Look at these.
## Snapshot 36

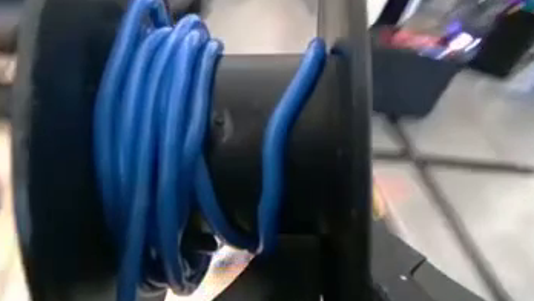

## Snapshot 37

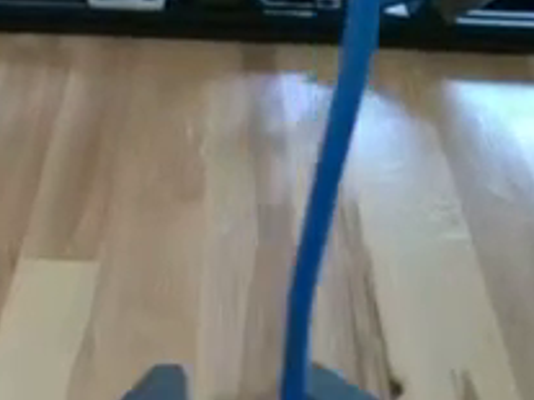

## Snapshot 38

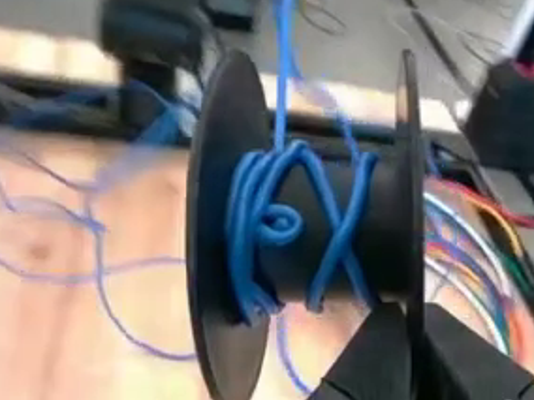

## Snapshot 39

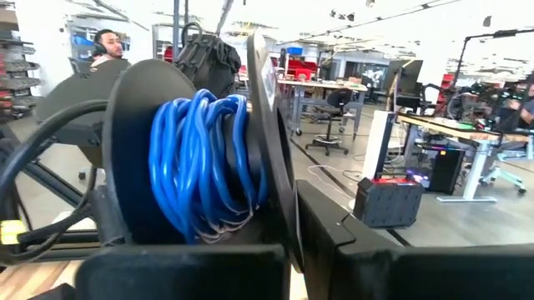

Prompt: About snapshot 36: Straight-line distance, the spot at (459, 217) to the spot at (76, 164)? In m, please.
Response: ~2.10 meters

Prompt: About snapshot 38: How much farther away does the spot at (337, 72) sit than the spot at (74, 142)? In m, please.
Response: ~1.96 meters

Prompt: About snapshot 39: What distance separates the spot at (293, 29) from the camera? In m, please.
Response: ~5.04 meters

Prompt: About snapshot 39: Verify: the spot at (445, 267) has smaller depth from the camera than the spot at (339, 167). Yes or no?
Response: yes

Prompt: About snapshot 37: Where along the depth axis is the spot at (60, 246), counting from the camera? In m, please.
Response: ~0.40 meters

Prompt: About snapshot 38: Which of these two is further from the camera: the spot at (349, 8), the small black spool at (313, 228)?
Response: the spot at (349, 8)

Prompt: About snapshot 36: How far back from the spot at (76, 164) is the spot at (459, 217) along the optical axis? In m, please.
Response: ~1.91 meters

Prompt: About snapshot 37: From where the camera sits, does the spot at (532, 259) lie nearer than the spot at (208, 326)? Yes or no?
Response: no

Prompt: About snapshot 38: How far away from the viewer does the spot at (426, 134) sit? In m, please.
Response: ~0.72 meters

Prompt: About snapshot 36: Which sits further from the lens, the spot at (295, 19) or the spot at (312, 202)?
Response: the spot at (295, 19)

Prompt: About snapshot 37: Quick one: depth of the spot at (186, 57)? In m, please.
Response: ~0.56 meters

